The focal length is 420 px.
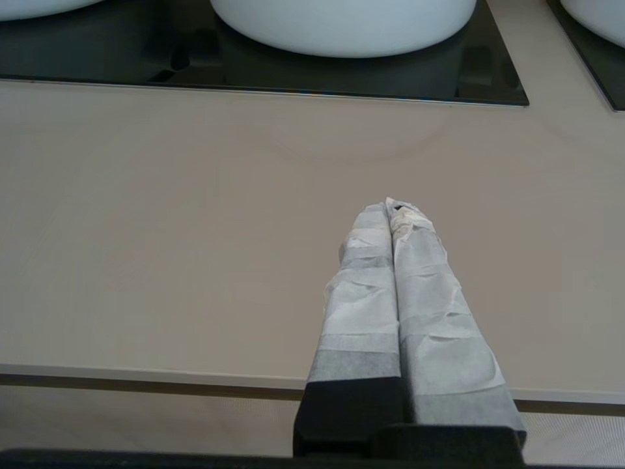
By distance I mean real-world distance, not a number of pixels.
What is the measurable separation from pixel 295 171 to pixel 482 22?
0.31m

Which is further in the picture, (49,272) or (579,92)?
(579,92)

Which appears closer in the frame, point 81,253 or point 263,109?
point 81,253

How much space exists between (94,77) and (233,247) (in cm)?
25.0

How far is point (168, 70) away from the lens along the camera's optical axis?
40.8 centimetres

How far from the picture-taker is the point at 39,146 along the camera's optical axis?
346 millimetres

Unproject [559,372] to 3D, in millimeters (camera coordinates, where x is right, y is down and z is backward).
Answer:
(130, 73, -207)

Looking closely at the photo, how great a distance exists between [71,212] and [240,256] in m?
0.12

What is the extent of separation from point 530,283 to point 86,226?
0.28 meters

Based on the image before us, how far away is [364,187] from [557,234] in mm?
134

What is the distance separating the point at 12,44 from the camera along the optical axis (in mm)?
449

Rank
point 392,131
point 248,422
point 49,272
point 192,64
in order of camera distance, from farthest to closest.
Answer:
1. point 192,64
2. point 392,131
3. point 49,272
4. point 248,422

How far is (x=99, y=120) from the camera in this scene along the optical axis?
0.36 meters

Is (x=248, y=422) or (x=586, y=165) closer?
(x=248, y=422)

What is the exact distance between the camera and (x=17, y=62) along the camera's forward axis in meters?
0.43

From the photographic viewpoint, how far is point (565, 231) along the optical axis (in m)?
0.27

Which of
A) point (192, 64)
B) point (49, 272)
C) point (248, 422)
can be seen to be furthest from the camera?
point (192, 64)

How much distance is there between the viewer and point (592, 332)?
8.63 inches

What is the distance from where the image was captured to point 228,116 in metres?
0.36

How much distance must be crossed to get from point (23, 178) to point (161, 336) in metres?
0.18

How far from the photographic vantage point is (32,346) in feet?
0.78

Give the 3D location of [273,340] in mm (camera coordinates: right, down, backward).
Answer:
(-20, 57, -230)

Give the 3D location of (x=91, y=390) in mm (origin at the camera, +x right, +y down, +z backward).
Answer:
(-110, 79, -223)
